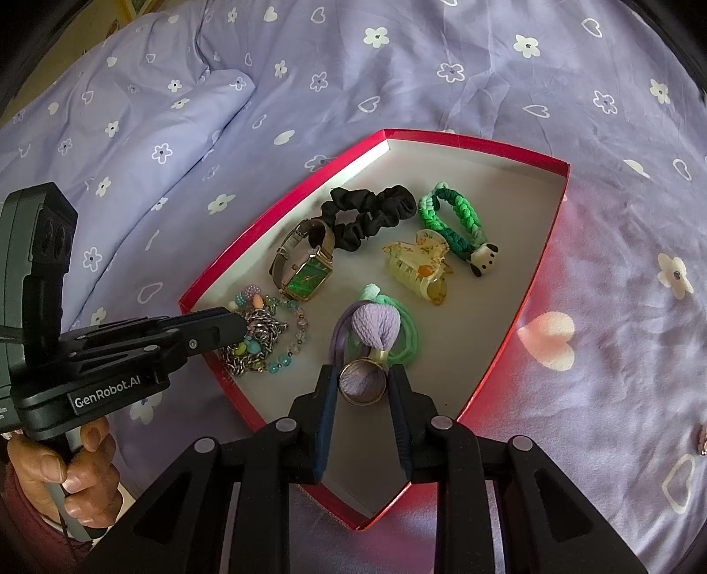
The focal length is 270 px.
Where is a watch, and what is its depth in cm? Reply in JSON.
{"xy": [298, 277], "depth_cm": 17.3}
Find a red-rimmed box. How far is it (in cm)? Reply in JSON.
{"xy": [514, 188], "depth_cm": 19.1}
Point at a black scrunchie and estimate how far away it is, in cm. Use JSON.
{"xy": [384, 210], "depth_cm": 18.6}
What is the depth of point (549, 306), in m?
0.130
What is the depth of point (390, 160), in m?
0.268
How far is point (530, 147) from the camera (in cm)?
21.0
